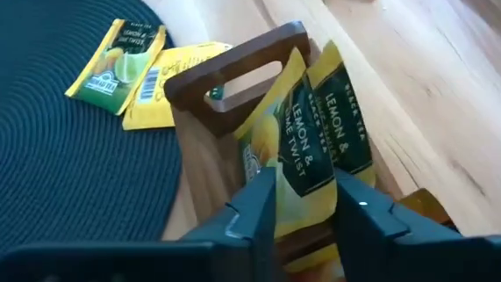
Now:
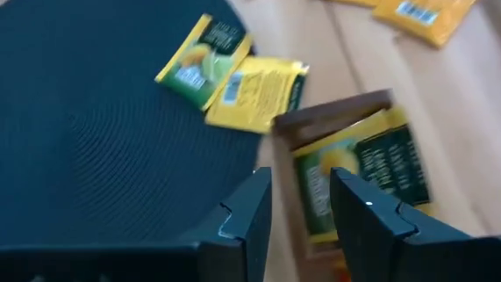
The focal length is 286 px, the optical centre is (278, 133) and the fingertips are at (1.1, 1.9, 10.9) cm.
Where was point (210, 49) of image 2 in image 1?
[122, 52]
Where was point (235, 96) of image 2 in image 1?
[152, 92]
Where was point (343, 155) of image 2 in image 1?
[271, 122]
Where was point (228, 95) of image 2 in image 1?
[145, 92]
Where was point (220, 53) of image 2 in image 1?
[134, 53]
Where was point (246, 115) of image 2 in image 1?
[166, 109]
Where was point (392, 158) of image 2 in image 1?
[326, 112]
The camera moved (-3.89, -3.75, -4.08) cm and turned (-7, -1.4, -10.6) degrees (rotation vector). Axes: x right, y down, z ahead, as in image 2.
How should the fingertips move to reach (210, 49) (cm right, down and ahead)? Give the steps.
Match in image 1: (122, 52)
Lens distortion: small
With the camera's turn undone = (122, 52) rotated by (7, 1.4, 10.6) degrees = (145, -14)
Disparity in x = 145 - 210 = -65 px
Pixels from centre = 145 - 278 = -133 px
Depth = (focal length * move right - pixels from centre * move ahead) / disparity = (286 * (-3.89) - (-133) * (-4.08)) / (-65) = (-1112.54 - 542.64) / (-65) = -1655.18 / (-65) = 25.5 cm
Right of the camera = (x - centre x) * depth / focal length = (210 - 278) * 25.5 / 286 = -6.1 cm
Down from the camera = (y - centre y) * depth / focal length = (49 - 133) * 25.5 / 286 = -7.5 cm
Offset = (right, down, depth) - fingertips = (-6.1, -7.5, 25.5) - (1.1, 1.9, 10.9) = (-7.2, -9.4, 14.6) cm
If I closed now, would that point be between the fingertips? no
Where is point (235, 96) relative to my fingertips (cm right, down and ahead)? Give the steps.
Match in image 1: (152, 92)
Lens distortion: small
With the camera's turn undone = (152, 92) rotated by (7, 1.4, 10.6) degrees = (170, 34)
Disparity in x = 170 - 235 = -65 px
Pixels from centre = 170 - 278 = -108 px
Depth = (focal length * move right - pixels from centre * move ahead) / disparity = (286 * (-3.89) - (-108) * (-4.08)) / (-65) = (-1112.54 - 440.64) / (-65) = -1553.18 / (-65) = 23.9 cm
Right of the camera = (x - centre x) * depth / focal length = (235 - 278) * 23.9 / 286 = -3.6 cm
Down from the camera = (y - centre y) * depth / focal length = (96 - 133) * 23.9 / 286 = -3.1 cm
Offset = (right, down, depth) - fingertips = (-3.6, -3.1, 23.9) - (1.1, 1.9, 10.9) = (-4.7, -5.0, 13.0) cm
If I closed now, would that point be between the fingertips? no
